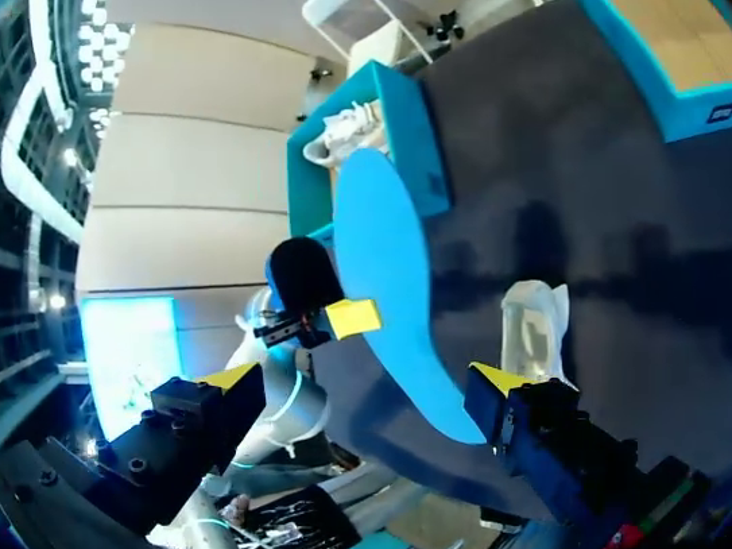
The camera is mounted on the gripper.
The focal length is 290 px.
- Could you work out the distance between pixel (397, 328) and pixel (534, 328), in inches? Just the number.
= 11.4
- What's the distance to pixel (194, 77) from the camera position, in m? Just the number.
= 1.541
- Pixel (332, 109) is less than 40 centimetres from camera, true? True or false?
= false
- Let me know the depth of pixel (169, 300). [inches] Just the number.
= 54.2
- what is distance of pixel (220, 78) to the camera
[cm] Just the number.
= 168.2
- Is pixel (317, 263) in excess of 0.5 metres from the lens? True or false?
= false
